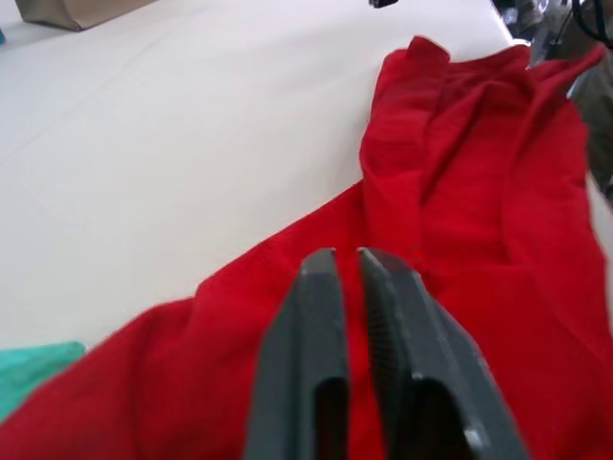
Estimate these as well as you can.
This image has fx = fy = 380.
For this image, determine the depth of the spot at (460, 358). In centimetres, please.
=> Roughly 6.1 centimetres
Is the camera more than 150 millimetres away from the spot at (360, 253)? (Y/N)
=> N
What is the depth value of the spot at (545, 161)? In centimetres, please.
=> Roughly 21.8 centimetres
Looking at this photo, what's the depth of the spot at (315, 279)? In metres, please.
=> Roughly 0.074 metres
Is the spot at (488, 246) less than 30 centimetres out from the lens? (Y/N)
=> Y
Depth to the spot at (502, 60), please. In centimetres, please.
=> Roughly 29.6 centimetres
